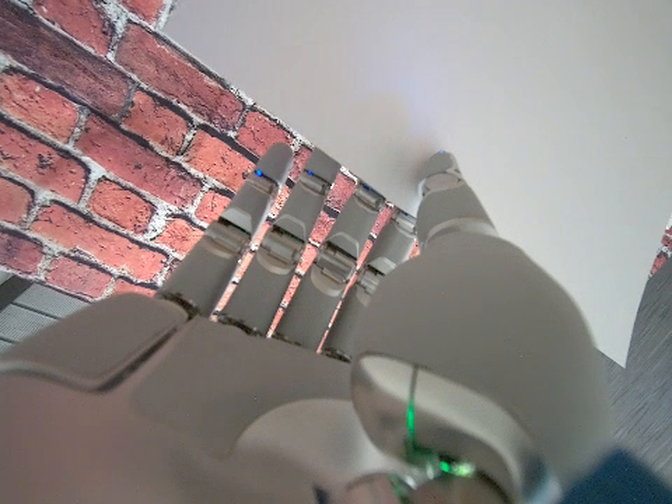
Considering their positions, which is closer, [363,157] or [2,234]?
[363,157]

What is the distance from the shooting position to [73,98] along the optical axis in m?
0.451

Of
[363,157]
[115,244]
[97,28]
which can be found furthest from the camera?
[115,244]

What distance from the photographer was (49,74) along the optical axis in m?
0.433

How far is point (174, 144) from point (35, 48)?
190 mm

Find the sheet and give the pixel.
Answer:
[507, 154]

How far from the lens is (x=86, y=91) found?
0.453m

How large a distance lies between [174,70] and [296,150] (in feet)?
0.682

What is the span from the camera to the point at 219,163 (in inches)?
20.25

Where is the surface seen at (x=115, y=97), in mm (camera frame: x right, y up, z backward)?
(-329, 212, -467)

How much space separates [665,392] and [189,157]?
6.373ft

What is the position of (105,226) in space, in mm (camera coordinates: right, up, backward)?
(-369, 38, -496)

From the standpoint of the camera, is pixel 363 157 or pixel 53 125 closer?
pixel 363 157

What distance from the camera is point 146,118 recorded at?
48.1 cm

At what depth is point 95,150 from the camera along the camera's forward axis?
47.0 centimetres

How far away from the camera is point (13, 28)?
0.405 m

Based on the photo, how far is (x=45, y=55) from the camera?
0.425 metres

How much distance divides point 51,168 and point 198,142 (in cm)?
21.4
